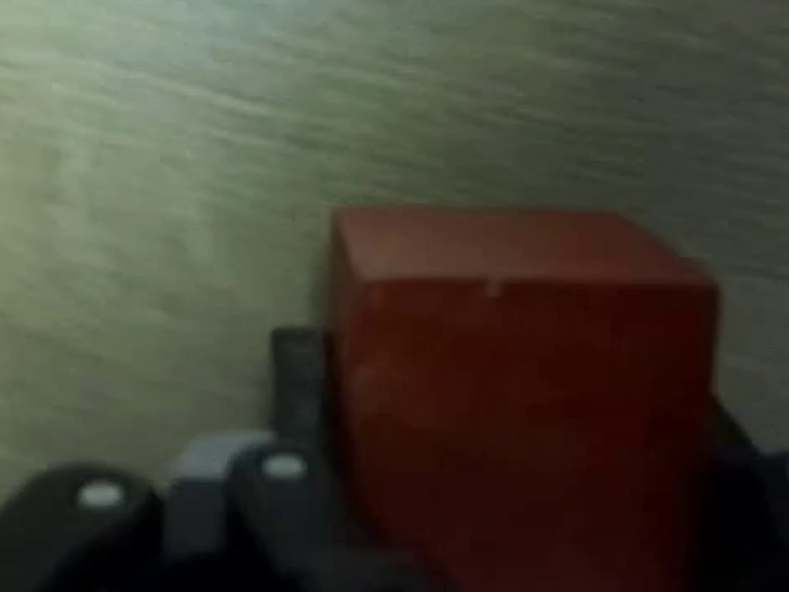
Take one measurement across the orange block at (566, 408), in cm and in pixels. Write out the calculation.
Actual span ≈ 4.2 cm
Edge pixels: (340, 404), (706, 411)
Apparent span = sqrt((706 - 340)^2 + (411 - 404)^2) = 366 px
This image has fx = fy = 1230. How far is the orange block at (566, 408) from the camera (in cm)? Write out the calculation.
Distance = focal length * actual span / apparent span = 1230 * 4.2 / 366 = 14.1 cm
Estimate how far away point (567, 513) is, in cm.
14.5
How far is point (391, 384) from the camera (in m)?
0.143
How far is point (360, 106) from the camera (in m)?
0.202
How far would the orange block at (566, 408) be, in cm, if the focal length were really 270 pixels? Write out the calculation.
Distance = focal length * actual span / apparent span = 270 * 4.2 / 366 = 3.1 cm
